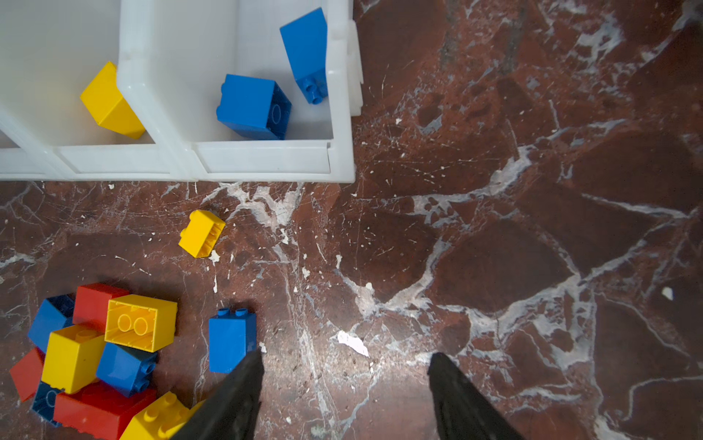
Q1. Which lateral side of the blue brick at [255, 104], as seen in the photo, are the fingertips on?
A1. right

Q2. camera fixed. does the blue lego at [233, 327] move left or right to get centred horizontally?
A2. right

Q3. Going by the photo, to move the yellow brick at [77, 344] to where the blue lego at [233, 327] is, would you go right or left?
A3. right

Q4. Toward the blue brick at [255, 104], does the yellow brick at [77, 344] need to move up or down in the image?
A4. up

